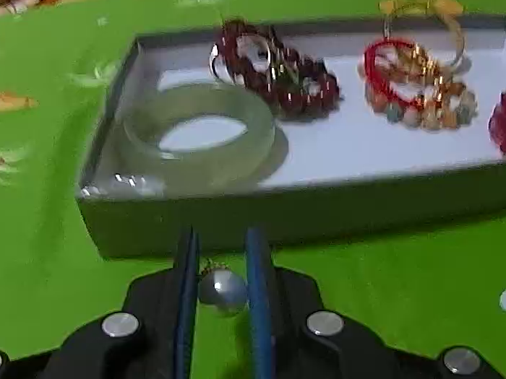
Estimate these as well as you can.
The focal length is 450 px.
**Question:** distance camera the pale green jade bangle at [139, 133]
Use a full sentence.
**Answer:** In camera coordinates, the pale green jade bangle at [139, 133] has a depth of 22.4 centimeters.

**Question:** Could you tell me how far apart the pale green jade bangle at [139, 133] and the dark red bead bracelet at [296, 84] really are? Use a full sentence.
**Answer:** The pale green jade bangle at [139, 133] and the dark red bead bracelet at [296, 84] are 9.0 centimeters apart.

